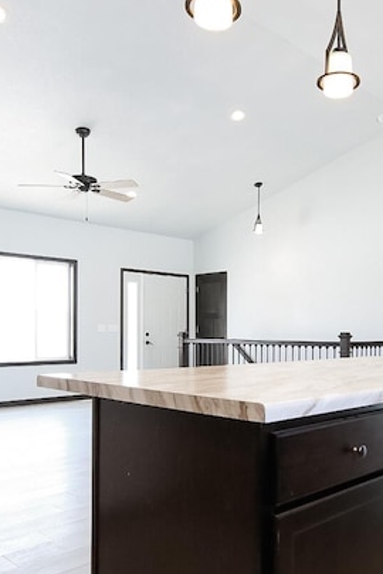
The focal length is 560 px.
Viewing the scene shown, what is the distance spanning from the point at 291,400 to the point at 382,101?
6468 millimetres

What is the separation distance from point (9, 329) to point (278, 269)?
401 centimetres

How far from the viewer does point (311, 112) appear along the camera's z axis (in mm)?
6910

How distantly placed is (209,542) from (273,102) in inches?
240

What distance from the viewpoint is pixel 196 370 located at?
1890 mm

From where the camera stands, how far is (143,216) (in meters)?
8.95

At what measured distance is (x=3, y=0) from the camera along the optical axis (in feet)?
15.4

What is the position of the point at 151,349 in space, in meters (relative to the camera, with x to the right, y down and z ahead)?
(-0.61, 1.09, 9.62)

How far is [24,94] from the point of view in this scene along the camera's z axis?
580 cm

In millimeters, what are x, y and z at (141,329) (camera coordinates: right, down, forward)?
(-760, 748, 9536)

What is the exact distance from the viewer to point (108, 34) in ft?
16.9

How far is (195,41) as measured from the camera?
17.6 ft

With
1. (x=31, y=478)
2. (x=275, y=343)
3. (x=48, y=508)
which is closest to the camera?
(x=48, y=508)

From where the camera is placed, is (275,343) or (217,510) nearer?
(217,510)

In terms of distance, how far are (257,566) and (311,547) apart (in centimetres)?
15

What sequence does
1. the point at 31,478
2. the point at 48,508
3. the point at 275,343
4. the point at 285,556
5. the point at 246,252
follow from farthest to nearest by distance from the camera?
1. the point at 246,252
2. the point at 275,343
3. the point at 31,478
4. the point at 48,508
5. the point at 285,556

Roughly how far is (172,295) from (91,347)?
6.08 feet

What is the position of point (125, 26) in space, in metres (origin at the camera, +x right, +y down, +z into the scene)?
(-0.50, -2.16, 5.07)

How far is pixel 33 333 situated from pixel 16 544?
5.78 m

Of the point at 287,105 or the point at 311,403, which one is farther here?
the point at 287,105

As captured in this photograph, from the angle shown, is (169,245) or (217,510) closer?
(217,510)

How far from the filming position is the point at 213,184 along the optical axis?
27.3 feet

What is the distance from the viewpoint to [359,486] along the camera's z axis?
4.17ft
